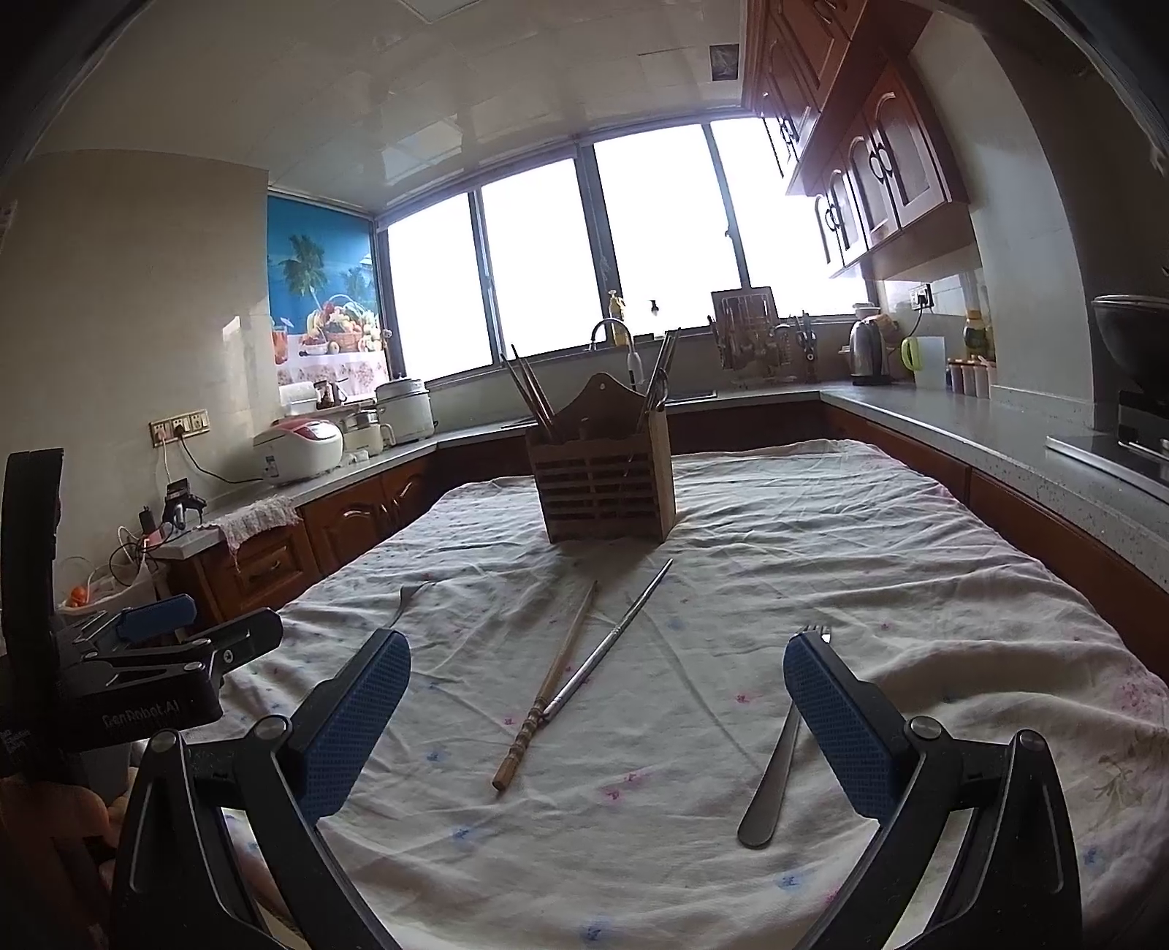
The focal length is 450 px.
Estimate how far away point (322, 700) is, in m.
0.072
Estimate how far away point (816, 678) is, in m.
0.088
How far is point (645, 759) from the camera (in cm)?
19.7
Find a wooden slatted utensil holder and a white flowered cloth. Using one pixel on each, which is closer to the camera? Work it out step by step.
Wooden slatted utensil holder: at (603, 483), depth ~ 48.6 cm
White flowered cloth: at (611, 842), depth ~ 15.0 cm
Depths: 15.0 < 48.6
Closer to the camera: white flowered cloth
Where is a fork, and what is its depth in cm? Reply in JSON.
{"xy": [757, 829], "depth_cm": 14.0}
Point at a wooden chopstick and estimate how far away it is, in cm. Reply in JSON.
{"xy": [505, 773], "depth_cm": 19.7}
